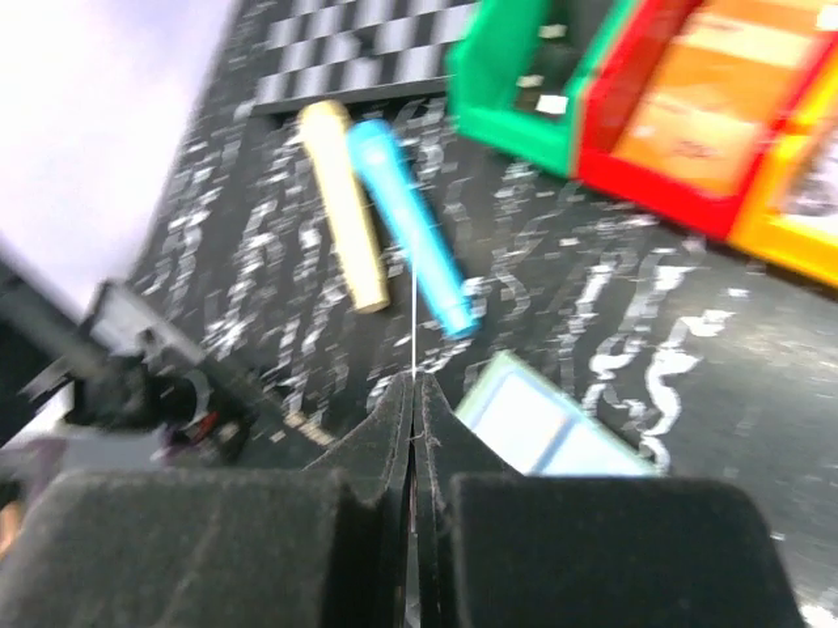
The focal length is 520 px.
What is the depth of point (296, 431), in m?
0.54
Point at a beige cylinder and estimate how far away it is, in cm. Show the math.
Location: (324, 121)
Edges: (325, 211), (365, 202)
Span in the image = √((365 − 325)² + (211 − 202)²) = 41 px
Actual span ≈ 4.1 cm
Depth = focal length × actual span / span in the image = 520 × 4.1 / 41 = 52.0 cm
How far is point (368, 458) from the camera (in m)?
0.09
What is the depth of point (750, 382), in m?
0.33
